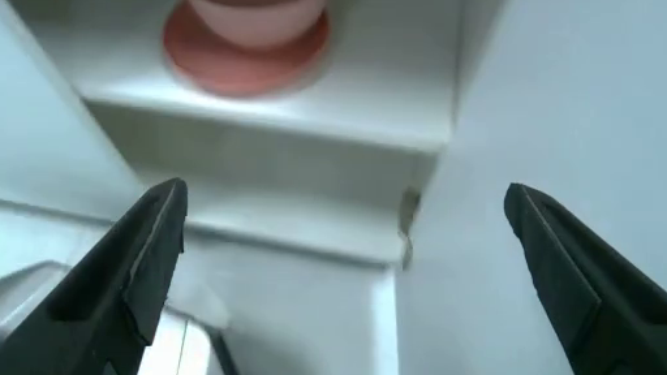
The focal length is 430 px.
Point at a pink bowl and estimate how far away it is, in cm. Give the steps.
Position in the image: (269, 21)
Endpoints: (196, 10), (322, 10)
Size in the image = 322 - 196 = 126 px
Real size ≈ 12.0 cm
Distance from the camera = focal length · real size / size in the image = 430 · 12.0 / 126 = 41.0 cm
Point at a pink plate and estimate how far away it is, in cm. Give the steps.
Position in the image: (233, 70)
Endpoints: (164, 45), (318, 58)
Size in the image = √((318 - 164)² + (58 - 45)²) = 155 px
Real size ≈ 15.9 cm
Distance from the camera = focal length · real size / size in the image = 430 · 15.9 / 155 = 44.1 cm
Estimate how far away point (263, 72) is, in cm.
41.9
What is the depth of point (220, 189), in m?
0.705
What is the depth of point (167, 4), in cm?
49.2
